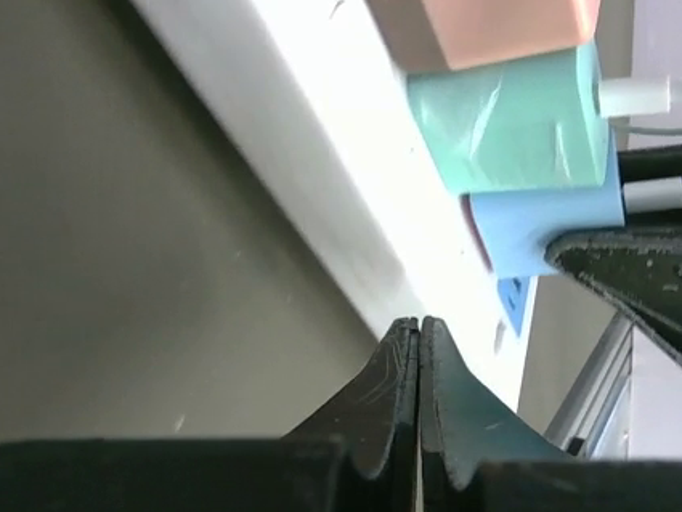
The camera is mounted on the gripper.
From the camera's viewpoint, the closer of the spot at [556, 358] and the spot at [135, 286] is the spot at [135, 286].
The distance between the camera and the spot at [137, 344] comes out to 148 millimetres.
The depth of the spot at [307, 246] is 193 millimetres.
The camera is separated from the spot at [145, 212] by 145 millimetres.
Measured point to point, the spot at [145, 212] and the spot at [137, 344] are 30 millimetres apart.
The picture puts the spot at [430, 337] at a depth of 126 millimetres.
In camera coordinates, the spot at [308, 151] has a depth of 138 millimetres.
